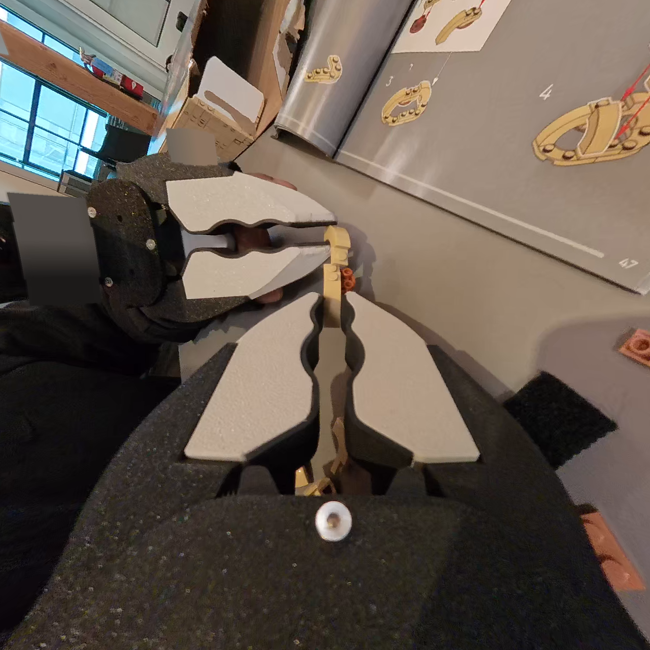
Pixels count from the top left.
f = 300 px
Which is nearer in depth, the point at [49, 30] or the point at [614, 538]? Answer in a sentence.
It looks like the point at [614, 538] is nearer.
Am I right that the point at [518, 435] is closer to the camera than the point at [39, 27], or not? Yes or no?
yes
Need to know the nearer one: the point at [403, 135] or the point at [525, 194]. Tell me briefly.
The point at [525, 194], it seems.
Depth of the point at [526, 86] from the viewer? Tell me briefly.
114 millimeters from the camera.
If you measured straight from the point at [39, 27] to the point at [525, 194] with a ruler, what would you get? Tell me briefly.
Straight line: 6812 millimeters.
